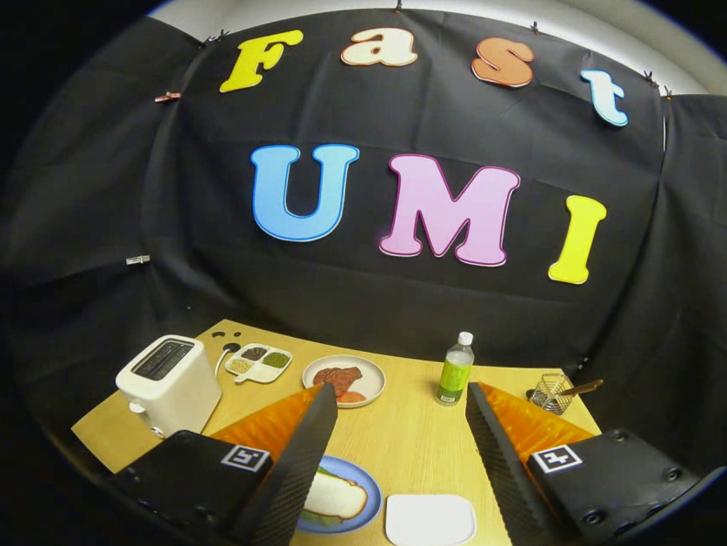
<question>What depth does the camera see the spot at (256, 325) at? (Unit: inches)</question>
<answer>37.2 in</answer>
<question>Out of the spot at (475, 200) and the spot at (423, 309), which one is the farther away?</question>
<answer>the spot at (423, 309)</answer>
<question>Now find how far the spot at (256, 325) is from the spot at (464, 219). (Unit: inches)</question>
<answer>30.8 in</answer>
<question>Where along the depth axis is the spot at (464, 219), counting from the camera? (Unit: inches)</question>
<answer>27.7 in</answer>
